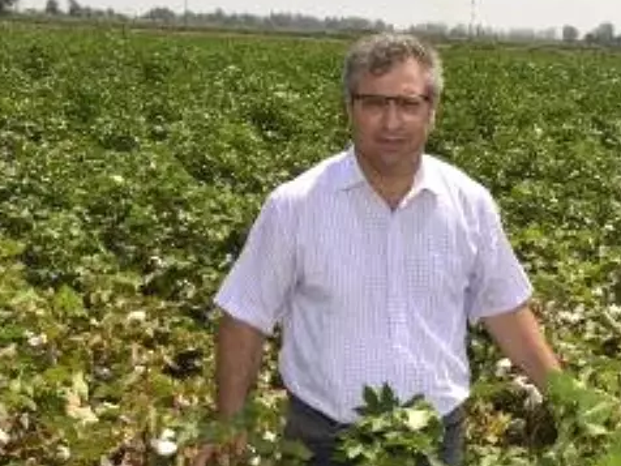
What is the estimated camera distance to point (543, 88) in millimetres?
23238

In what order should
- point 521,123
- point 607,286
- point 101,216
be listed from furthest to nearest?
point 521,123
point 101,216
point 607,286

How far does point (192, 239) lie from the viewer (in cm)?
825

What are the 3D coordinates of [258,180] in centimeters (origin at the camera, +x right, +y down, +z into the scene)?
(-48, -49, 1089)

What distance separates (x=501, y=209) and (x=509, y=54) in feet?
101

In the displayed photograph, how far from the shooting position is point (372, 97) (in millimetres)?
2862

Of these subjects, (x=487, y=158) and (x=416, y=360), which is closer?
(x=416, y=360)

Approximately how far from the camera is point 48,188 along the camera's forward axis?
32.4ft

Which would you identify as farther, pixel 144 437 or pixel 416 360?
pixel 144 437

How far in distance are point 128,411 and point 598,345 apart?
2573mm

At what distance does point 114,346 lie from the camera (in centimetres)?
557

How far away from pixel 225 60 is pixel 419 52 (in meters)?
24.8

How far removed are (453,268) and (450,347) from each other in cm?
23

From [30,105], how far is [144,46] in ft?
50.3

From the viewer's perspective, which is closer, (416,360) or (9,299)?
(416,360)

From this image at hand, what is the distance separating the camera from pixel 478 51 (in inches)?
1562

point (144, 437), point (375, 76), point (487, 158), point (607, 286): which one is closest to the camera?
point (375, 76)

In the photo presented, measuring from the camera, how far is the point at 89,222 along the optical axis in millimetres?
8966

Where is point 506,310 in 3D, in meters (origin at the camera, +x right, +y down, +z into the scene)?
(0.58, 0.23, 3.31)

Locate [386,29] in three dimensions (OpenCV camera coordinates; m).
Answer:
(0.19, -0.50, 2.86)

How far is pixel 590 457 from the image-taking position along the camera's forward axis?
111 inches

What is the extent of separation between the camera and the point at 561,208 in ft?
32.7

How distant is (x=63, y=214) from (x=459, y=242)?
5903 mm
